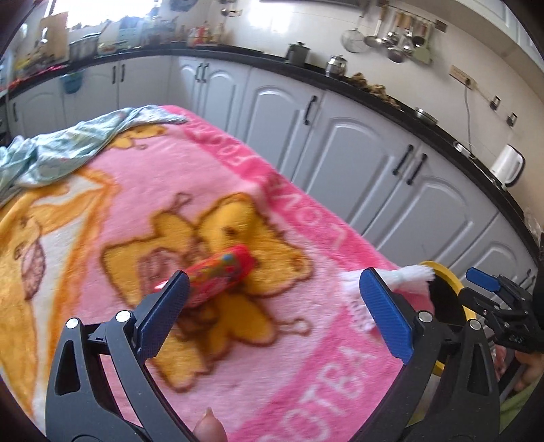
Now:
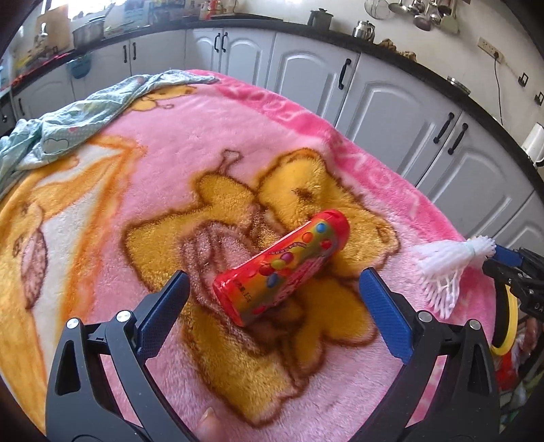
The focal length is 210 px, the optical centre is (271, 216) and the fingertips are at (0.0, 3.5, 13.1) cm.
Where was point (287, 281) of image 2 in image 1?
[197, 291]
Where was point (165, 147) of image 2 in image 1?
[135, 186]
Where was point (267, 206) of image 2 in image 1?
[202, 239]
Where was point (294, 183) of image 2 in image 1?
[225, 222]
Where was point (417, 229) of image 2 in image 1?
[337, 259]
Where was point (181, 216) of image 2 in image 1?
[142, 243]
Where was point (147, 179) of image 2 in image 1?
[120, 212]
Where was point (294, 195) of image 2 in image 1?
[222, 231]
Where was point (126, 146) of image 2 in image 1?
[106, 182]
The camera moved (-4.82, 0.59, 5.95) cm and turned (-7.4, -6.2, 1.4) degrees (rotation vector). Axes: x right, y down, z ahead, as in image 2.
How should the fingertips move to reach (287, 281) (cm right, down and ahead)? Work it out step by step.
Match in image 1: (197, 291)
Lens distortion: too large to triangulate
Depth by eye ≈ 10.4 cm
Right of the camera ≈ 0.8 cm
Down from the camera ≈ 3.4 cm
From the fingertips = (right, down, depth) − fingertips = (0.8, 3.4, 10.4) − (0.0, 3.5, 13.1) = (0.8, -0.1, -2.7) cm
Would the fingertips close on that exact spot? maybe
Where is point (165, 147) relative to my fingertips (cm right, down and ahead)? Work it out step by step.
Match in image 1: (135, 186)
Lens distortion: too large to triangulate
Depth by eye ≈ 19.9 cm
Right of the camera ≈ -11.6 cm
Down from the camera ≈ -7.6 cm
From the fingertips = (right, down, depth) − fingertips = (-11.6, -7.6, 19.9) − (0.0, 3.5, 13.1) = (-11.6, -11.1, 6.8) cm
Would the fingertips close on that exact spot? no
